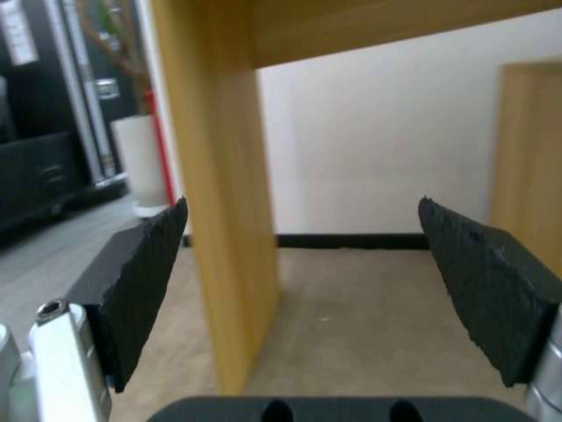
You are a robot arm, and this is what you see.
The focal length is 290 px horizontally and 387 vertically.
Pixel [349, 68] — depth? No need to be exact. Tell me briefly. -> About 969 millimetres from the camera.
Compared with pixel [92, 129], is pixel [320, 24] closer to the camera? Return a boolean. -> true
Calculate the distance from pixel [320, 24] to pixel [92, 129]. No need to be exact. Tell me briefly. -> That's roughly 2027 millimetres.
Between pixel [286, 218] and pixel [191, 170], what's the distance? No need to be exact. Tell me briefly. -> Roughly 724 millimetres in a straight line.
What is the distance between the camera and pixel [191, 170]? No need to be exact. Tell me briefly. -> Looks like 487 millimetres.
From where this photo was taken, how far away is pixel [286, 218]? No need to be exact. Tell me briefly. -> Its depth is about 1185 millimetres.
